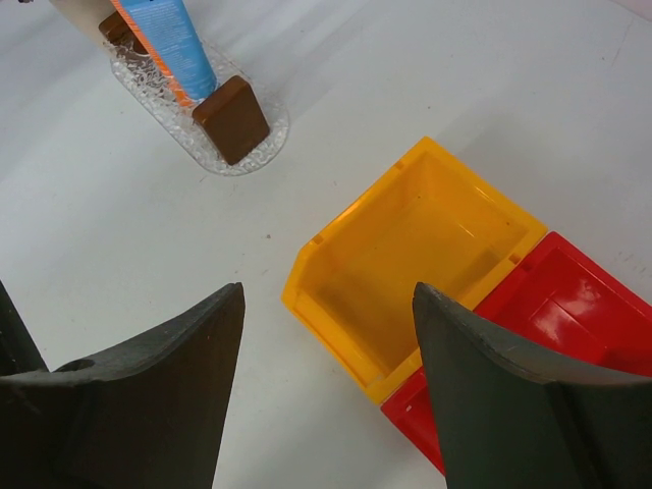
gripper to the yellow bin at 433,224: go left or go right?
right
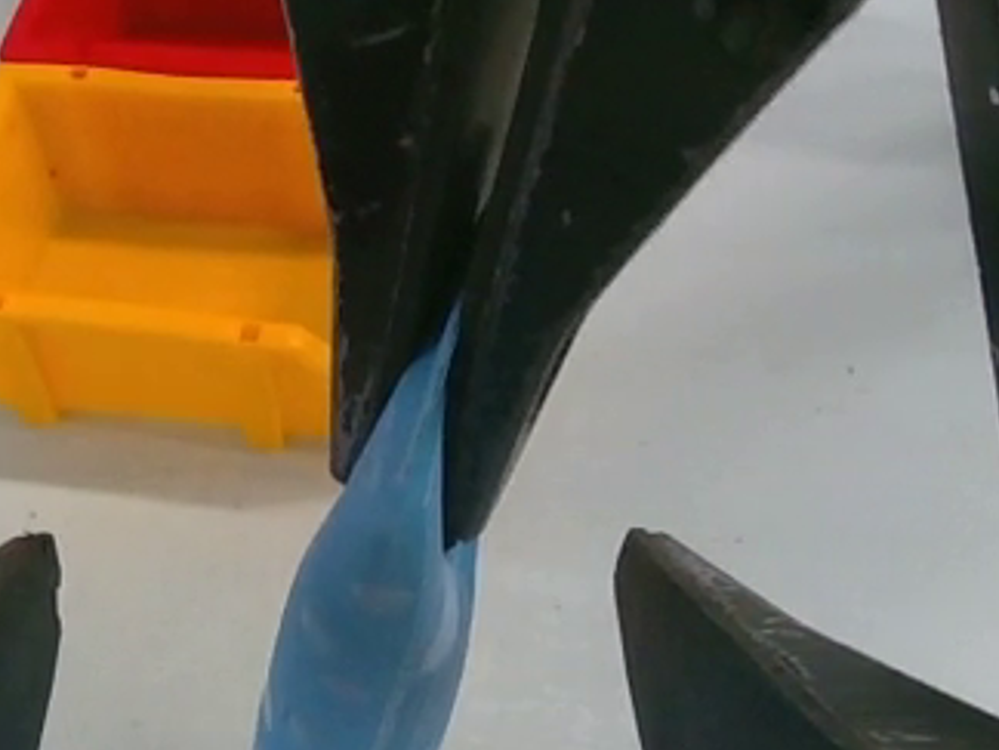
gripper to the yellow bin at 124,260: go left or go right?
left
